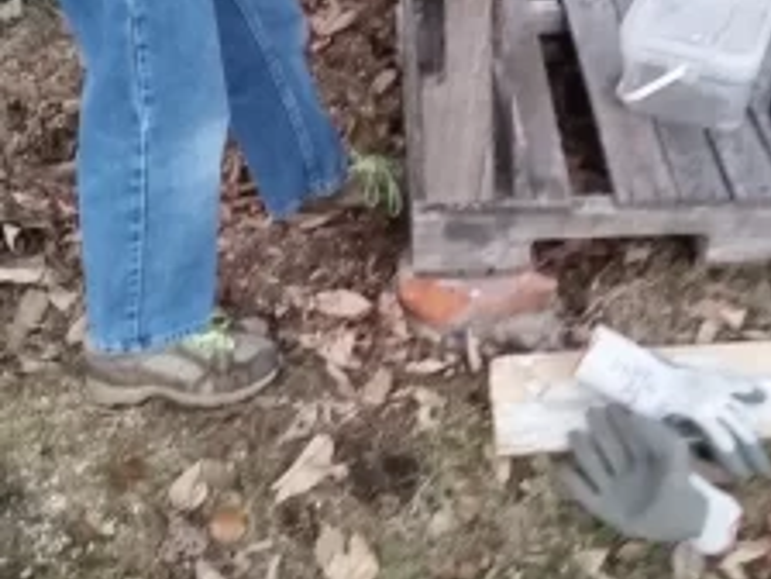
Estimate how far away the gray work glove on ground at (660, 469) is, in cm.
276.2
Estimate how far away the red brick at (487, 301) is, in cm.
314.6
